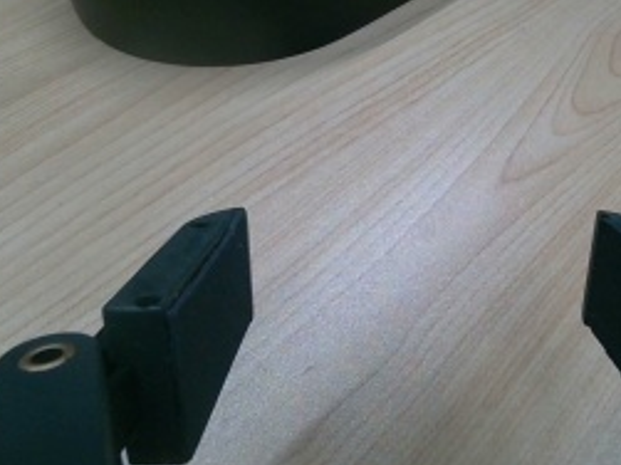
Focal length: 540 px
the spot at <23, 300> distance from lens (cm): 15.2
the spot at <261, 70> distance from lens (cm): 20.8
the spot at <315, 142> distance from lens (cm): 18.2
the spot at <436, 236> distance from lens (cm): 15.4
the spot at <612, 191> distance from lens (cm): 15.8
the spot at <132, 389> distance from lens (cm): 7.0
